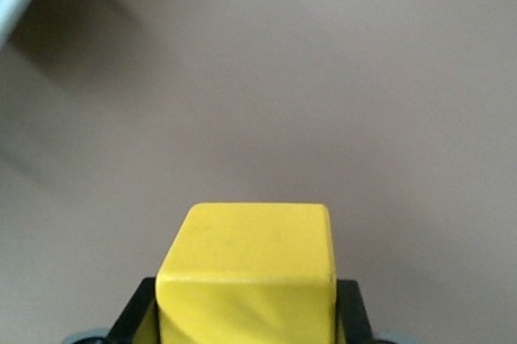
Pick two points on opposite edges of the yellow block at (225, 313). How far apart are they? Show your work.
Physical span ≈ 4.7 cm
Opposite edges: (159, 313), (335, 313)
Span in the image = 335 − 159 = 176 px
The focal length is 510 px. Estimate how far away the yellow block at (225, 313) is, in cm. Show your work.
Distance from the camera = focal length × physical span / span in the image = 510 × 4.7 / 176 = 13.6 cm
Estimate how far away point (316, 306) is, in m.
0.13
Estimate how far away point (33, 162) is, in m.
0.44
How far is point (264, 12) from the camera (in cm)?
39.8
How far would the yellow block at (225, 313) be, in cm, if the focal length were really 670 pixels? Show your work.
Distance from the camera = focal length × physical span / span in the image = 670 × 4.7 / 176 = 17.9 cm
